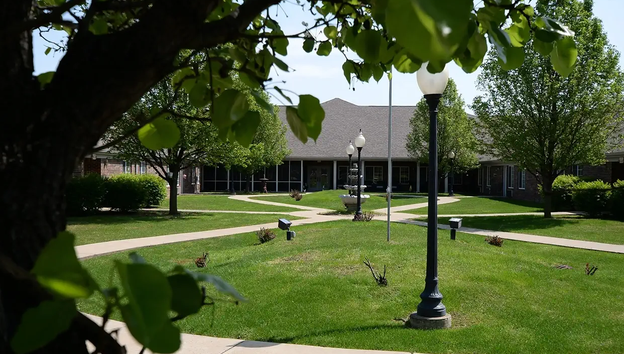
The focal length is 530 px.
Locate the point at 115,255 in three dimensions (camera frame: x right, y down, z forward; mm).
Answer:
(-4537, 1819, 12148)

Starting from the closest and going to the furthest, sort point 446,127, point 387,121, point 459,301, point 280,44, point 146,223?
point 280,44 → point 459,301 → point 146,223 → point 446,127 → point 387,121

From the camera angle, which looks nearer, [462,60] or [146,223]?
[462,60]

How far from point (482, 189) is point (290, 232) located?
3415 centimetres

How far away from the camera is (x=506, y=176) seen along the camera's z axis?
39.1 m

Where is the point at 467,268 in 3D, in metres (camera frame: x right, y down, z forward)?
(2.82, 1.66, 9.62)

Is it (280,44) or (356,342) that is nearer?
(280,44)

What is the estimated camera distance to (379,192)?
45711 mm

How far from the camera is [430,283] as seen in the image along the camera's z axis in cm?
697

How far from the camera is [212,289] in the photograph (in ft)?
27.4

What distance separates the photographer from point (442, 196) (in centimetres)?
4088

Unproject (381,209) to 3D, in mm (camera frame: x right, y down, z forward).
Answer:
(3573, 1652, 27328)

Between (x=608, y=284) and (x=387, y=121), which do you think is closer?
(x=608, y=284)

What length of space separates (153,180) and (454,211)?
1565cm

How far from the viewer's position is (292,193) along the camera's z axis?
35830mm

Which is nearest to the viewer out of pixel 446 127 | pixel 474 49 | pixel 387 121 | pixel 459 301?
pixel 474 49

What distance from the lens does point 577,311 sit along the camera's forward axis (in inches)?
306

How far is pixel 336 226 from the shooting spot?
59.4 feet

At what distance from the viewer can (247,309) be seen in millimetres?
7440

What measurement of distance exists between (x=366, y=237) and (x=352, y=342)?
26.3 feet

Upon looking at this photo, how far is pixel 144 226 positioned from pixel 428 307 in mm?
14696

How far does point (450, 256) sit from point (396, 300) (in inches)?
123

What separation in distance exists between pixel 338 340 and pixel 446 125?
37.2m
